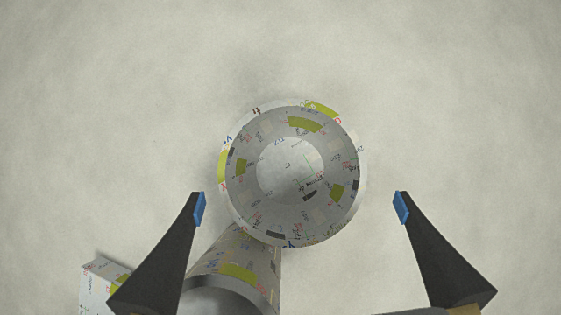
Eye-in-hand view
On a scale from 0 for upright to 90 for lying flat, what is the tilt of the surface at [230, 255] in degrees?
0
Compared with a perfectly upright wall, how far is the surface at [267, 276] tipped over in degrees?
0
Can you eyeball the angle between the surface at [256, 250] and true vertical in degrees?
0
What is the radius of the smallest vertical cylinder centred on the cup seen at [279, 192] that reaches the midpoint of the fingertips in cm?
1.1
